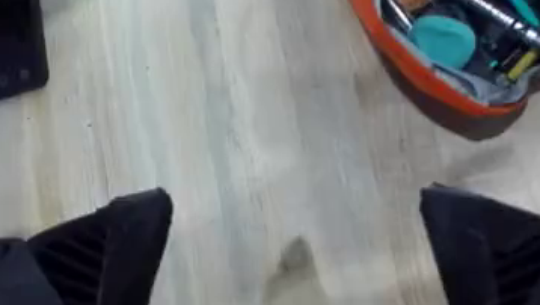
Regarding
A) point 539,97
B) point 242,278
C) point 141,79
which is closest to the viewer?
point 539,97

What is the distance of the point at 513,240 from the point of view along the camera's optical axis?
0.434 feet

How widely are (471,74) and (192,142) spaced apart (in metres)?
0.204

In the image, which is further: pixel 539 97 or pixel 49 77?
pixel 49 77

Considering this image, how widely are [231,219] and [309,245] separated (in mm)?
61

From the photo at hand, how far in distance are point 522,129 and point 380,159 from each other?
0.306ft

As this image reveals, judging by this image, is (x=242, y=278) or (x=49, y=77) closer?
(x=242, y=278)

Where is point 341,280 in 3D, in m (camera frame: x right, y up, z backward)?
(0.049, -0.087, -0.372)

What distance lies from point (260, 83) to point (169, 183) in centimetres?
10.1

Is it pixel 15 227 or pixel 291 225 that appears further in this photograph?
pixel 15 227

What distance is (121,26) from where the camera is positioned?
0.449 metres

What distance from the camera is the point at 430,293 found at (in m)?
0.354

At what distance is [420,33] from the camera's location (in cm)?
34.2

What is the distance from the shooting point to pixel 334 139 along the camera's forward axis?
387mm

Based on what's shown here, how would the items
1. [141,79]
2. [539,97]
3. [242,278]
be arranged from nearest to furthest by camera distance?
[539,97] → [242,278] → [141,79]

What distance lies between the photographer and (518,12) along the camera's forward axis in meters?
0.334

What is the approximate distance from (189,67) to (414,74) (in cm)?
19.0

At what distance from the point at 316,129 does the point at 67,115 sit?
0.205 metres

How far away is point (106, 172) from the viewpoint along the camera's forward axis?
43.4cm

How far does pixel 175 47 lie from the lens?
433mm

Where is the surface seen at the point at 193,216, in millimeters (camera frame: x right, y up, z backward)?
(-56, -47, -409)

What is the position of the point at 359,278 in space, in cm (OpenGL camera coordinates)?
(6.1, -8.5, -36.8)

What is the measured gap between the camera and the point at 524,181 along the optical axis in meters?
0.348
